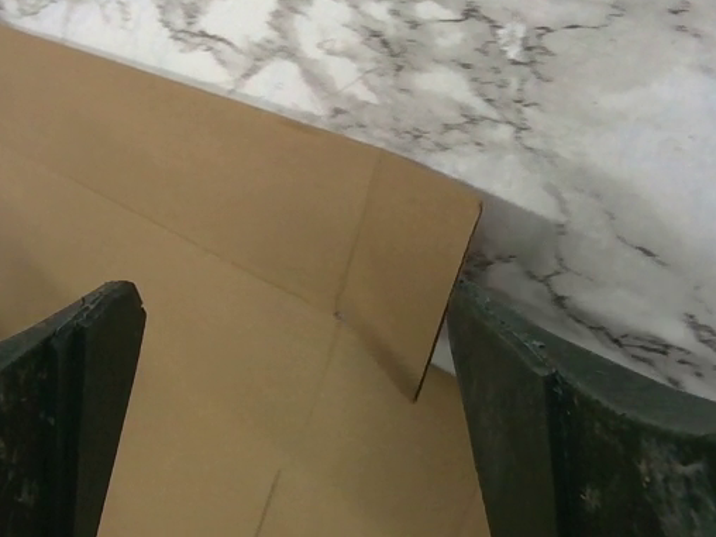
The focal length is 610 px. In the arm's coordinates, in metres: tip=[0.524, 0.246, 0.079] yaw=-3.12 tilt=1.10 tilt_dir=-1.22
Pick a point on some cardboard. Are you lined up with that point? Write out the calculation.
Cardboard: at (109, 176)
Going straight down, the gripper lands at: (390, 294)
Error right in the picture ≈ -0.141 m
Error up in the picture ≈ 0.054 m
Picture right, in the arm's axes = (cos(yaw), sin(yaw)) = (cos(-3.12), sin(-3.12)) = (-1.000, -0.022)
Picture up, in the arm's axes = (-sin(yaw), cos(yaw)) = (0.022, -1.000)
Move = error right * picture right + error up * picture up = -0.141 * (-1.000, -0.022) + 0.054 * (0.022, -1.000) = (0.142, -0.051) m
Goal = tip + move = (0.524, 0.246) + (0.142, -0.051) = (0.666, 0.195) m
Distance to move = sqrt(0.142^2 + (-0.051)^2) = 0.151 m
Lined up (within 0.02 m)? 0.151 >= 0.02, so no
